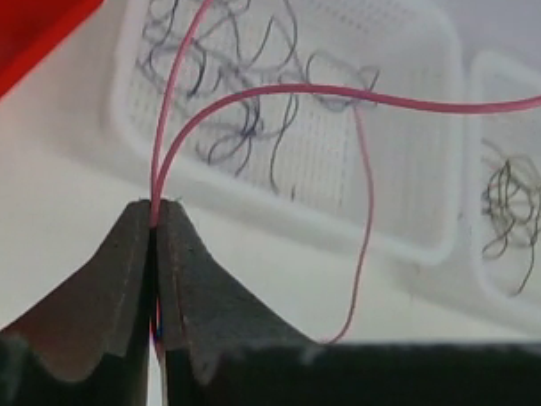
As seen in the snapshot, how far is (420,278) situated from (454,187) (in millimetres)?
134

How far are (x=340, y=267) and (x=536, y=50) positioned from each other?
1.119ft

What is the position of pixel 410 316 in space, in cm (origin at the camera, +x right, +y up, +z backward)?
(13.9, -11.3, -75.4)

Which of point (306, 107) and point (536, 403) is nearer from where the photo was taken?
point (536, 403)

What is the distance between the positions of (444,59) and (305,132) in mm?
155

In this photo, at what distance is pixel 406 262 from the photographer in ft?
2.51

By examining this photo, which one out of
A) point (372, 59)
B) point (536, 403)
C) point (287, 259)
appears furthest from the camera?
point (372, 59)

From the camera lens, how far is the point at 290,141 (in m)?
0.69

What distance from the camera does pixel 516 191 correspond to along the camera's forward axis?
2.938 feet

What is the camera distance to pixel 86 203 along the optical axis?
558 mm

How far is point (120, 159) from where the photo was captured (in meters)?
0.58

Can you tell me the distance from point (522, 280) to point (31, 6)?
0.63 metres

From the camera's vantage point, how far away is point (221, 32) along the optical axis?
0.66 m

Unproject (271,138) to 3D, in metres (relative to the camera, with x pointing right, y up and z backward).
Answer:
(0.000, 0.063, -0.680)

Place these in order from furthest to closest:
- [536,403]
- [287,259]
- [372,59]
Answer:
[372,59] → [287,259] → [536,403]

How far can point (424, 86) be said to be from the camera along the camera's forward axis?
723 millimetres

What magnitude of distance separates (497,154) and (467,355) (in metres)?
0.89

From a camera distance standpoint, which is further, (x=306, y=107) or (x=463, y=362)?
(x=306, y=107)

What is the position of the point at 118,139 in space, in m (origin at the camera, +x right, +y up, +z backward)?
(-0.106, 0.044, -0.476)

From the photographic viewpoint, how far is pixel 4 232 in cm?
51.3

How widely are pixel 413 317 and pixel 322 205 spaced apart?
156 millimetres

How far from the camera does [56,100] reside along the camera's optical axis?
0.56 m
